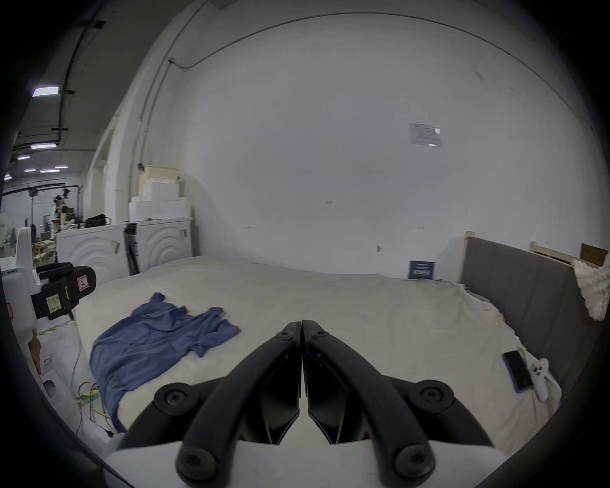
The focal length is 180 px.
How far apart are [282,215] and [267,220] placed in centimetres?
12.5

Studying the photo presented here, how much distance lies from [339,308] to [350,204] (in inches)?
27.16

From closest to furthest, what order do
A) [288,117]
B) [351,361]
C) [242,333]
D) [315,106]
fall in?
[351,361]
[242,333]
[315,106]
[288,117]

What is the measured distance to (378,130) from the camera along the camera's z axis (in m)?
0.974

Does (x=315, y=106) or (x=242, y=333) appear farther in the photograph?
(x=315, y=106)

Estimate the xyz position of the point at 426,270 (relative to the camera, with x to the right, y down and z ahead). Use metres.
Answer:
(0.798, 0.172, 1.008)

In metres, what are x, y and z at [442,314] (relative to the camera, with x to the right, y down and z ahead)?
(0.541, 0.276, 0.544)

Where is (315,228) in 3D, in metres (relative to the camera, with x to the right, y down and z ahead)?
(0.067, -0.110, 1.211)

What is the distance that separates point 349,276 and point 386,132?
964 millimetres

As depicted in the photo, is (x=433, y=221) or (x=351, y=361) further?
(x=433, y=221)

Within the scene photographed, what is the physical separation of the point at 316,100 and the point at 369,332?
145.5cm

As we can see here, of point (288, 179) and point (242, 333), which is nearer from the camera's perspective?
point (242, 333)

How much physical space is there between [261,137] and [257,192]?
456 millimetres

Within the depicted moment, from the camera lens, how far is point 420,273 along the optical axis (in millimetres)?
1024

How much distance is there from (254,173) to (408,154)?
1.116 m

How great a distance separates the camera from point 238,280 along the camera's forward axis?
0.927 meters

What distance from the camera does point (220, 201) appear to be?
1447 mm

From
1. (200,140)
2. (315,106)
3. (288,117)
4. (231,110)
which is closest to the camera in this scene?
(315,106)

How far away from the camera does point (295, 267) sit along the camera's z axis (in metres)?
1.295

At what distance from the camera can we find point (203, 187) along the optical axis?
4.910ft

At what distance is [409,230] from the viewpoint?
1017 millimetres

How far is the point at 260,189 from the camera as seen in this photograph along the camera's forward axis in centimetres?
130.2

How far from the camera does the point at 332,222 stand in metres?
1.168
